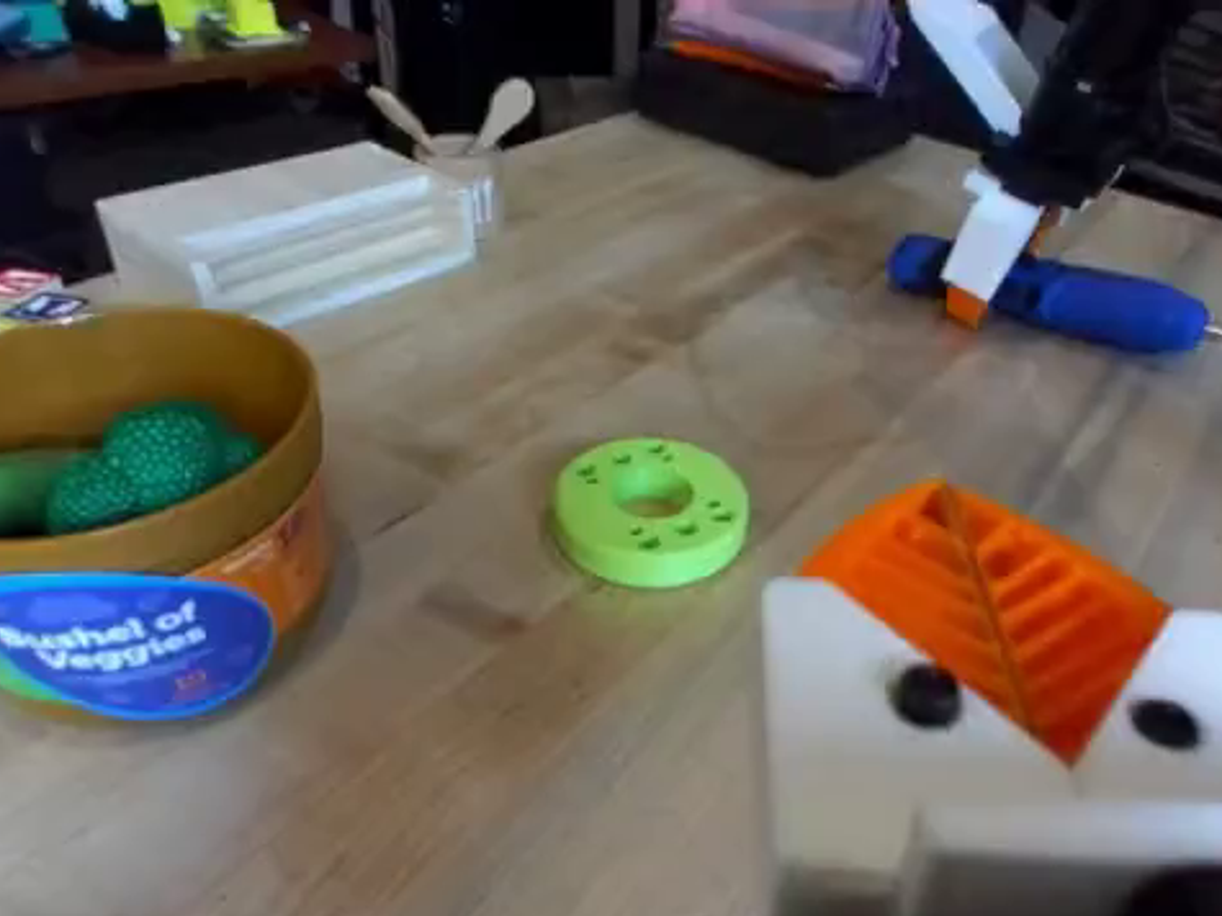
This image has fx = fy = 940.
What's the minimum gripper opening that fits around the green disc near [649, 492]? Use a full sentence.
For the green disc near [649, 492], the width is 8.5cm.
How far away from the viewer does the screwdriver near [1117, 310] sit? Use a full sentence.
Along the camera's viewing axis, the screwdriver near [1117, 310] is 59.4cm out.
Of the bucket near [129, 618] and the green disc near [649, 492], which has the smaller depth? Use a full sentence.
When the bucket near [129, 618] and the green disc near [649, 492] are compared by distance to the camera, the closer is the bucket.
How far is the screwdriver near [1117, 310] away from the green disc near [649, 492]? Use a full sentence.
The actual distance between the screwdriver near [1117, 310] and the green disc near [649, 492] is close to 34.4cm.
